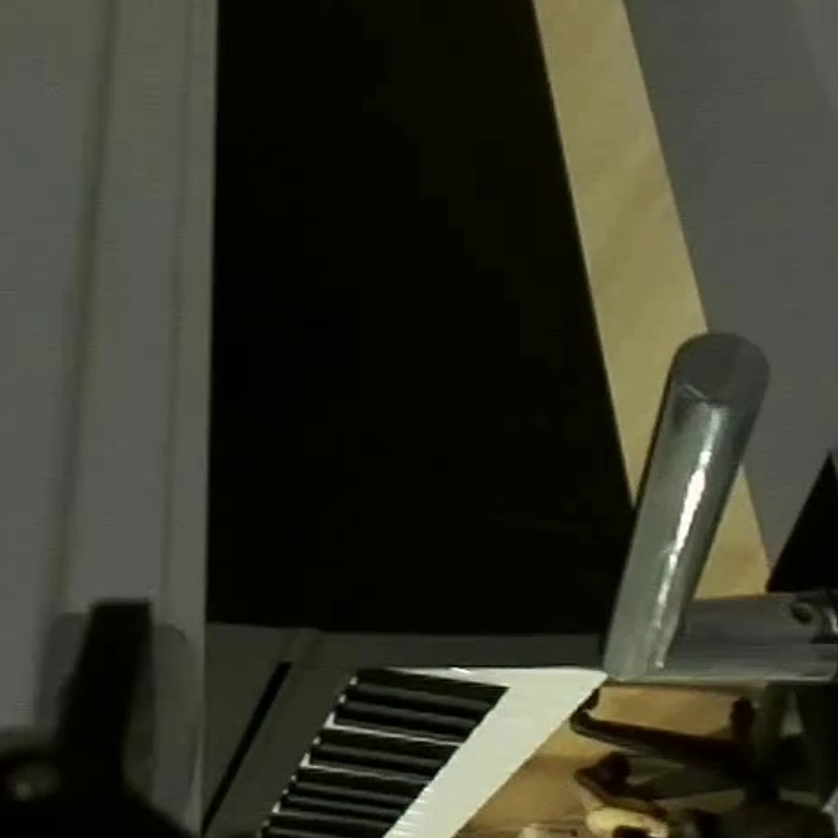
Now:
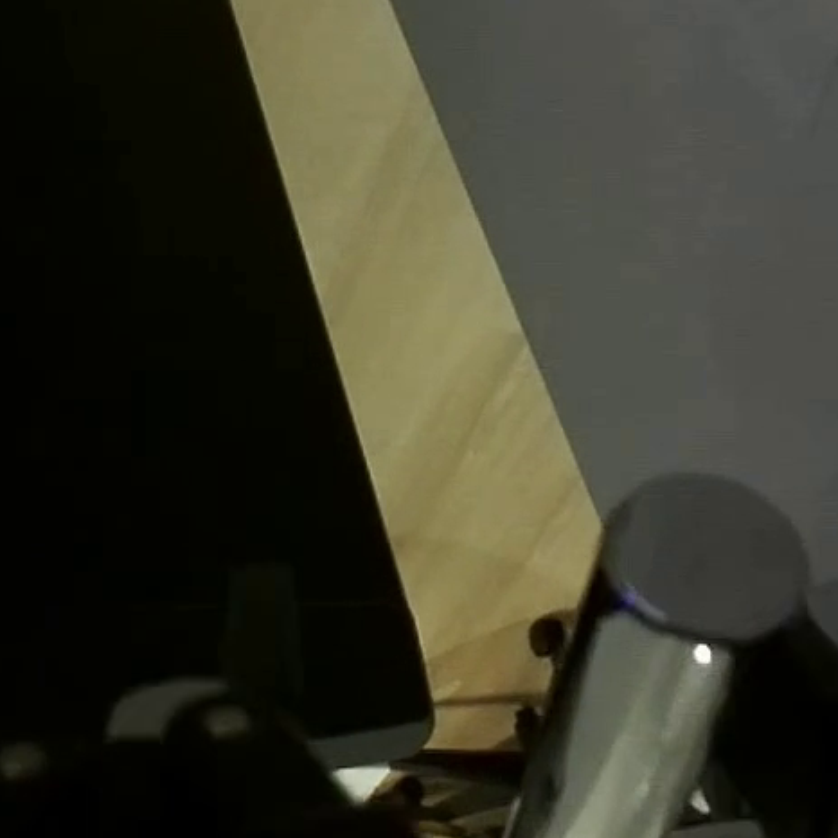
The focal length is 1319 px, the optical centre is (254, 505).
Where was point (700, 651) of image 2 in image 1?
moved
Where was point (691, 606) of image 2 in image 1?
moved
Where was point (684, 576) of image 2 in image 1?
moved
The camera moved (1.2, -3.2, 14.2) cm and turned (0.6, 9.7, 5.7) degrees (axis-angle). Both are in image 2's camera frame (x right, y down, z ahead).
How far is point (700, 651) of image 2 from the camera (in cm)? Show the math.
Match in image 1: it moved, so can't triangulate
Estimated depth ≈ 13.9 cm
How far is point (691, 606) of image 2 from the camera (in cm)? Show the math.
Match in image 1: it moved, so can't triangulate
Estimated depth ≈ 14.0 cm
